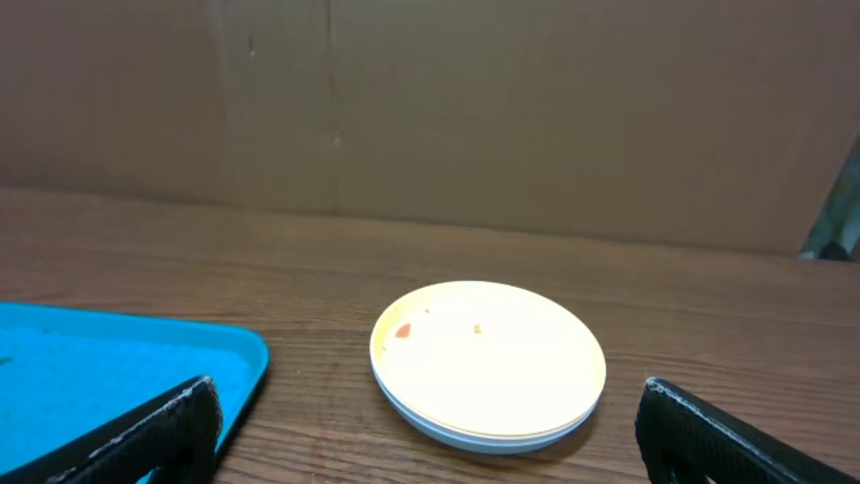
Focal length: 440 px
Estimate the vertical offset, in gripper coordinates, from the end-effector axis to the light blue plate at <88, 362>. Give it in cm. 15.9 centimetres down
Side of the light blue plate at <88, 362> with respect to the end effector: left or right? left
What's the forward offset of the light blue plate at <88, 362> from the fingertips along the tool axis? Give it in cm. 19.7 centimetres
